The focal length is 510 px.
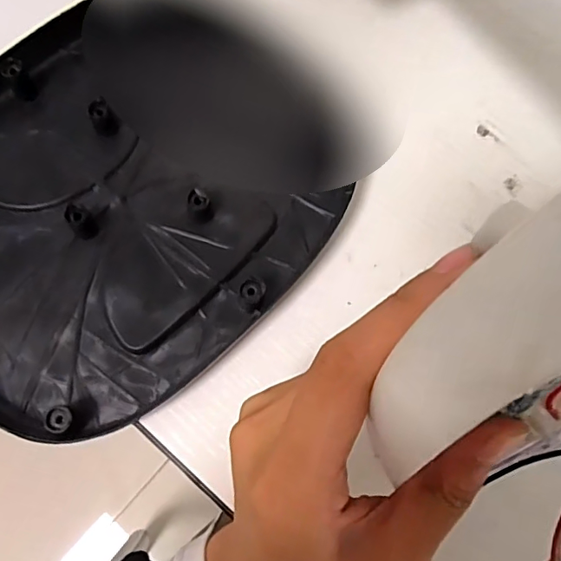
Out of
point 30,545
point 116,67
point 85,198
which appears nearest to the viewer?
point 85,198

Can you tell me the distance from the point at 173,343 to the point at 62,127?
0.13 meters

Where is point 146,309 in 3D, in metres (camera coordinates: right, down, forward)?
(-0.065, 0.014, 0.235)

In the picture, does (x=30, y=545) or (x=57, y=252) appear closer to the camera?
(x=57, y=252)

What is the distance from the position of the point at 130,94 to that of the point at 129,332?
5.19 inches

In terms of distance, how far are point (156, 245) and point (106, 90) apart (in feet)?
0.32

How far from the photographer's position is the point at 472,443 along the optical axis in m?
0.13

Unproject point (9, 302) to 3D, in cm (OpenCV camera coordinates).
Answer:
(-13.1, 1.0, 23.3)

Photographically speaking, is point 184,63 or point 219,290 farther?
point 184,63

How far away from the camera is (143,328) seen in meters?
0.23

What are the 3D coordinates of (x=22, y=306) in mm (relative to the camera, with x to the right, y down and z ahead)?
(-124, 12, 233)

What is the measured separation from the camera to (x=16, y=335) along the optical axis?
22.8 cm

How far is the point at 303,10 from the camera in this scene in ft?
0.98

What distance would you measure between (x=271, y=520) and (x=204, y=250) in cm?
14.4

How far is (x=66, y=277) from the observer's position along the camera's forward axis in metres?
0.24

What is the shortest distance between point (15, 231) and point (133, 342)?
0.08 metres

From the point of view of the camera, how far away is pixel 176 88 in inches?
10.94

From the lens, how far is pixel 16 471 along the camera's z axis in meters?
1.31

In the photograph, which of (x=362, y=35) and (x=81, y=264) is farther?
(x=362, y=35)

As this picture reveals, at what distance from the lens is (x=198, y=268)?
0.24m

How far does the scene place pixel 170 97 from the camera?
27.7 centimetres

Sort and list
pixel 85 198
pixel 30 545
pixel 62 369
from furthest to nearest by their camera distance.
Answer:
pixel 30 545
pixel 85 198
pixel 62 369
